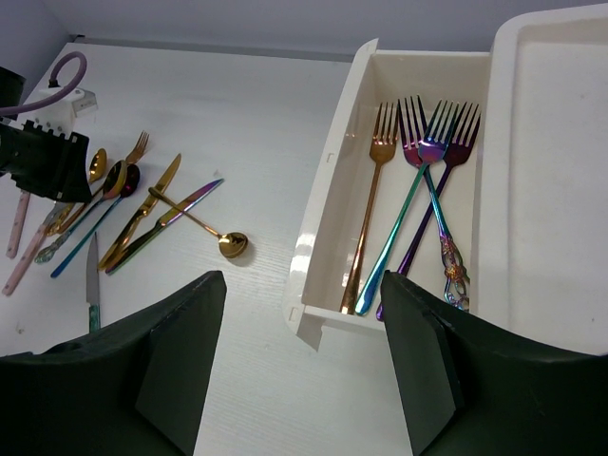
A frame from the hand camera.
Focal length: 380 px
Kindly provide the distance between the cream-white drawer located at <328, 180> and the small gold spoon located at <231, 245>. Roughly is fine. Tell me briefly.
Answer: 25 cm
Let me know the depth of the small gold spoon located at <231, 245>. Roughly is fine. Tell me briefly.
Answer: Estimated at 50 cm.
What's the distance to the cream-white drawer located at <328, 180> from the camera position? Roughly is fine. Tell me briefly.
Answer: Estimated at 28 cm.
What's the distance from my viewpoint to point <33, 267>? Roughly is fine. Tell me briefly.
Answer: The depth is 57 cm.
